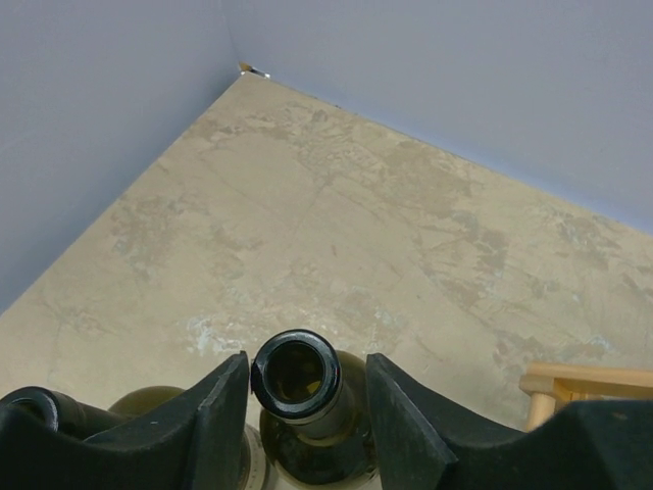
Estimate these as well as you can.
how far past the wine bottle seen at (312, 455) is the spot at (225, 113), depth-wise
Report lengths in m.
0.409
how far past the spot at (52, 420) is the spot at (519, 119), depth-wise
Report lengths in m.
0.330
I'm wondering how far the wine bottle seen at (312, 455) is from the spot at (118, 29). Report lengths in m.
0.511
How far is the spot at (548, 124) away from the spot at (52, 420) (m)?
0.481
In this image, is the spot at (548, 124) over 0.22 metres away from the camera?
Yes.
